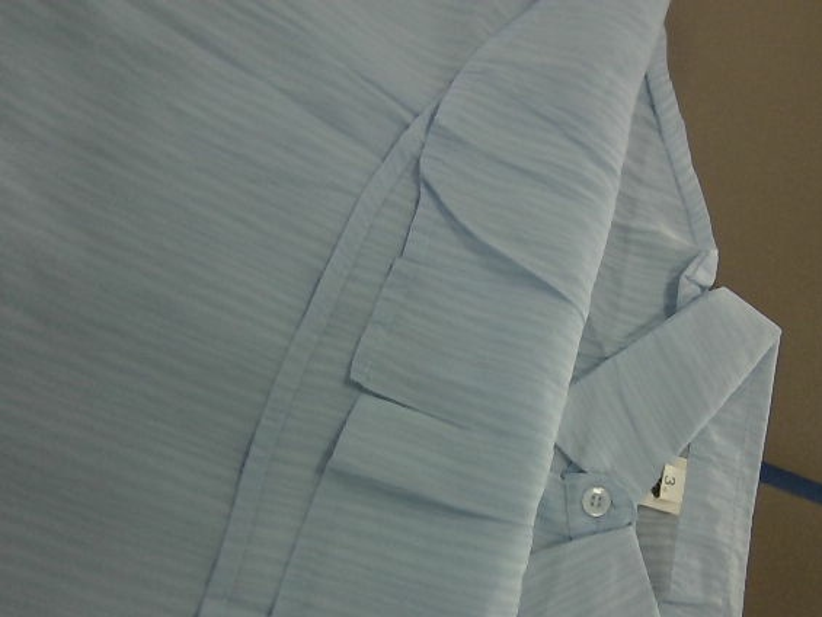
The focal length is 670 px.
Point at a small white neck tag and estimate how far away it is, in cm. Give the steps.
Location: (664, 498)
Opposite edges: (659, 510), (674, 460)
Apparent size = sqrt((674 - 659)^2 + (510 - 460)^2) = 52 px
Physical size ≈ 2.3 cm
Distance = focal length * physical size / apparent size = 670 * 2.3 / 52 = 29.6 cm
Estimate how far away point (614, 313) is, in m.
0.303
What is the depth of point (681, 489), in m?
0.294
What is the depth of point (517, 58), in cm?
30.8
